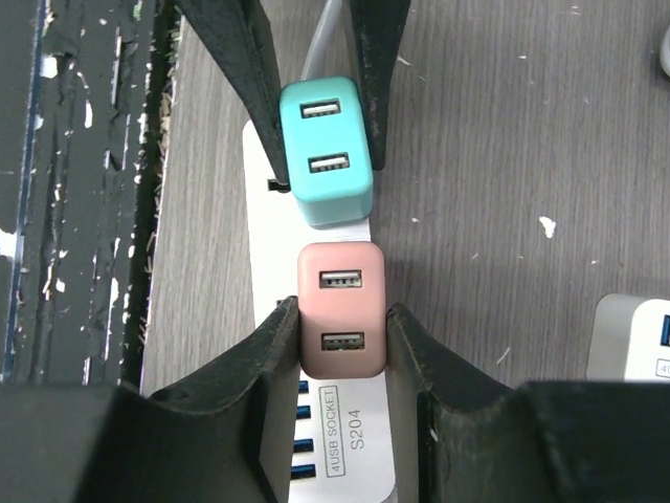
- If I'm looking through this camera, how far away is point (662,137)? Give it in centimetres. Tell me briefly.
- Roughly 20.7 cm from the viewpoint.
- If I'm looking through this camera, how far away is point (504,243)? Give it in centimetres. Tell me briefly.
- Roughly 21.3 cm from the viewpoint.
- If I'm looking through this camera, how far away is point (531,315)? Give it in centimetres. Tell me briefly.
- Roughly 21.0 cm from the viewpoint.
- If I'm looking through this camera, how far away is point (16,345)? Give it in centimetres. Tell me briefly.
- Roughly 23.3 cm from the viewpoint.
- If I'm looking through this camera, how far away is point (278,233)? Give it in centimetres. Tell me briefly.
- Roughly 18.3 cm from the viewpoint.
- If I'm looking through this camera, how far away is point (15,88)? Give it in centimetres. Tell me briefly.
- Roughly 23.8 cm from the viewpoint.
